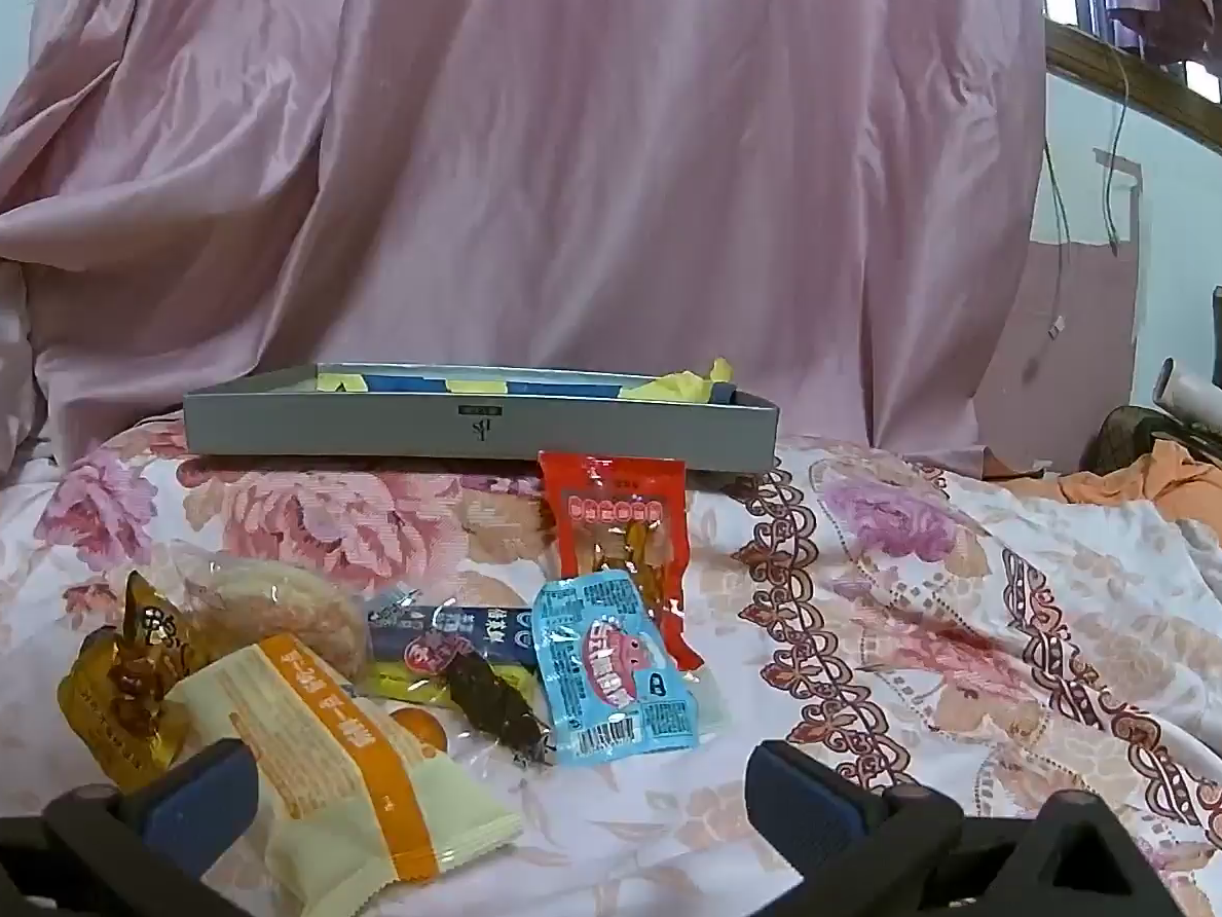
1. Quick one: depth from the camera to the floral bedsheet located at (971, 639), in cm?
Around 37.5 cm.
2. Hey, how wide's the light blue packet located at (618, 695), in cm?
Around 5.9 cm.
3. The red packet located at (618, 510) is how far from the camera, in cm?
Around 39.8 cm.
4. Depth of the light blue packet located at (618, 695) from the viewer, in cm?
Around 32.6 cm.
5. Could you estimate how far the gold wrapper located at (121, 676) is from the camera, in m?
Around 0.279 m.
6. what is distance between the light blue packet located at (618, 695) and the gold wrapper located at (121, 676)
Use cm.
Around 21.0 cm.
